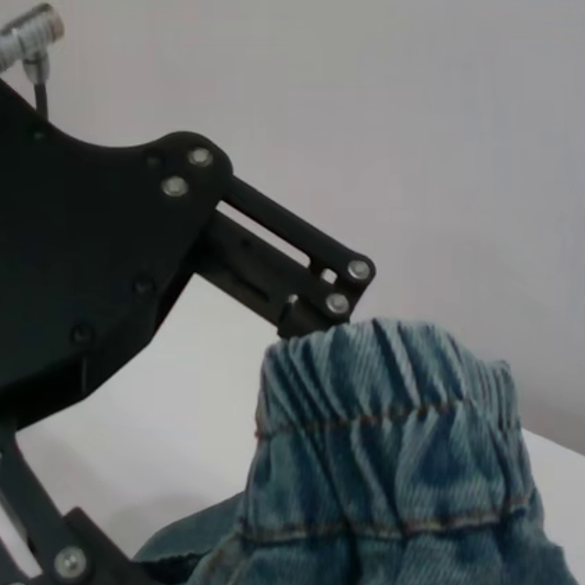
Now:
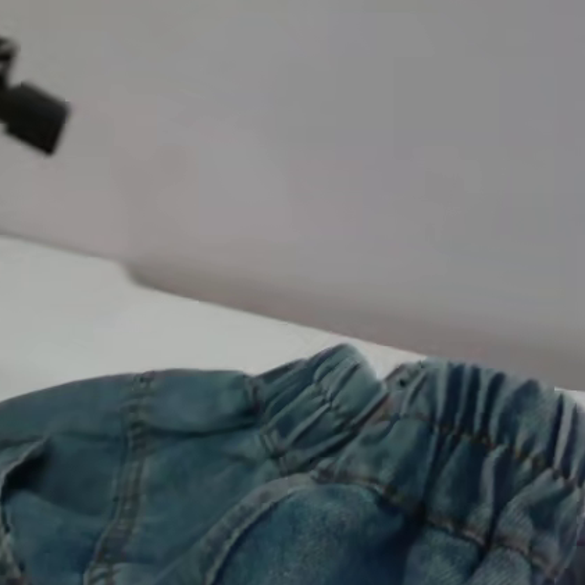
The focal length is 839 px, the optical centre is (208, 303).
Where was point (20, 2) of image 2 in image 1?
[279, 64]
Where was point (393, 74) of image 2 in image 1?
out of view
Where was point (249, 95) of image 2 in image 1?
[515, 190]
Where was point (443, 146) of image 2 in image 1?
out of view
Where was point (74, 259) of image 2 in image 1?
hidden
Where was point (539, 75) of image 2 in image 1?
out of view
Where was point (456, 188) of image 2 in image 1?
out of view
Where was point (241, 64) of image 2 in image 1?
[511, 158]
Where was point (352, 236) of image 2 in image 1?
out of view
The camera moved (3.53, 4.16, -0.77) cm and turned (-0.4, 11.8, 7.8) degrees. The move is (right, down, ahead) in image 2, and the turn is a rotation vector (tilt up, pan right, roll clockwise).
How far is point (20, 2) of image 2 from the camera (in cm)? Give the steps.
In image 1: (279, 64)
Lens distortion: small
Without the rotation = (279, 64) rotated by (0.4, -11.8, -7.8) degrees = (72, 60)
Shift in y = 60 - 2 = 58 px
Pixels from centre = 60 - 303 = -243 px
Depth = (focal length * move down - pixels from centre * move ahead) / shift = (839 * 4.16 - (-243) * (-0.77)) / 58 = (3490.24 - 187.11) / 58 = 3303.13 / 58 = 57.0 cm
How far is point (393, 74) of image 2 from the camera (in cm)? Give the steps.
In image 1: out of view, so can't triangulate
Estimated depth ≈ 42.8 cm
